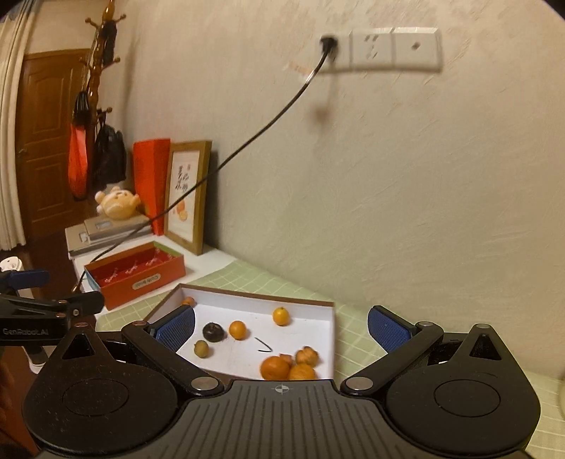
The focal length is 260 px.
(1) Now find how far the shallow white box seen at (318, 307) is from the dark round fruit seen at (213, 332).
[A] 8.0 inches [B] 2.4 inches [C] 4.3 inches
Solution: A
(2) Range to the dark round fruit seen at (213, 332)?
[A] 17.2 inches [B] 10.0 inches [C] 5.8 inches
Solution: A
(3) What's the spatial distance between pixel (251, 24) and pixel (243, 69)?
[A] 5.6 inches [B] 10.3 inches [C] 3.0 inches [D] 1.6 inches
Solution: A
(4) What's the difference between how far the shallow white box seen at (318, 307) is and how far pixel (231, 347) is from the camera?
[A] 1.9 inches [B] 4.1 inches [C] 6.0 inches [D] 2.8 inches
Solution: D
